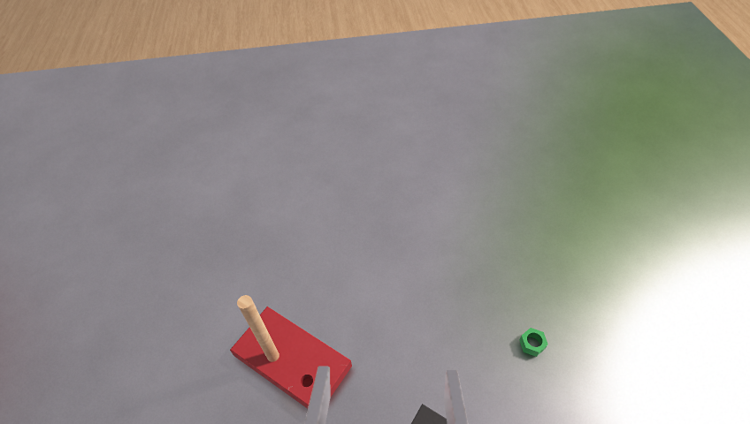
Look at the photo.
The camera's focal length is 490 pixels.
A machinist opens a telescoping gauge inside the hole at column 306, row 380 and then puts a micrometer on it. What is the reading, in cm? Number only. 0.7
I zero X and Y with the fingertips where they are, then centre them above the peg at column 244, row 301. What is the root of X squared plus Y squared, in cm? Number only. 8.4
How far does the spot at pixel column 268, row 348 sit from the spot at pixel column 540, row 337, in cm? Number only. 15.1
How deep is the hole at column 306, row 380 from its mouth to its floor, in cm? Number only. 0.6
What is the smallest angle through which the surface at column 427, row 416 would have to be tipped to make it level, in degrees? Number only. 0
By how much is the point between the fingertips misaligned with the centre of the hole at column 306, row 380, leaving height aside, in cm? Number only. 6.0
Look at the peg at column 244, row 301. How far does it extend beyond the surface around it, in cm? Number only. 6.5
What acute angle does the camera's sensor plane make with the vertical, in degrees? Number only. 53
